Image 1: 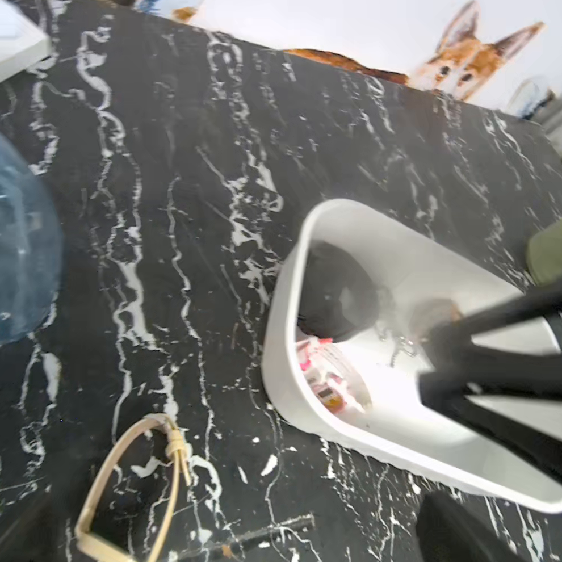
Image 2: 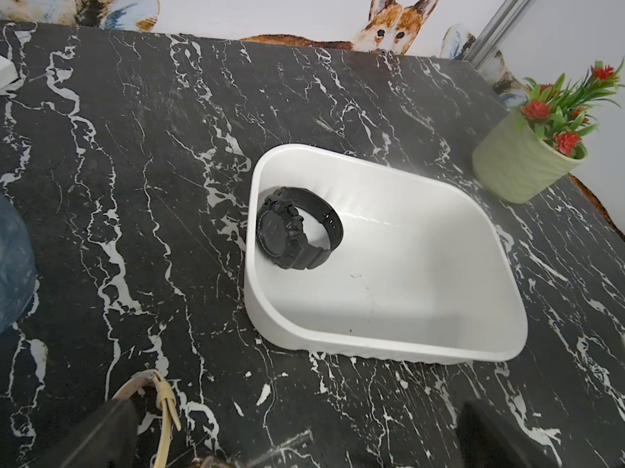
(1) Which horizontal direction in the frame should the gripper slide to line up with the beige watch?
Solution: left
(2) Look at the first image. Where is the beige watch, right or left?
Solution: left
